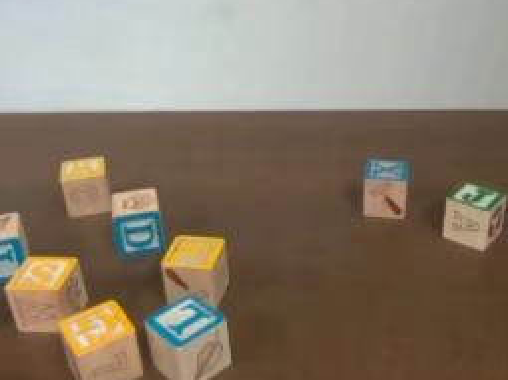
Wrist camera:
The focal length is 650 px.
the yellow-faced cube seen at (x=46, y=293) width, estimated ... 4 cm.
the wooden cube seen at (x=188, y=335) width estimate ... 4 cm.
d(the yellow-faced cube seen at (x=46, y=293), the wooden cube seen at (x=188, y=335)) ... 9 cm.
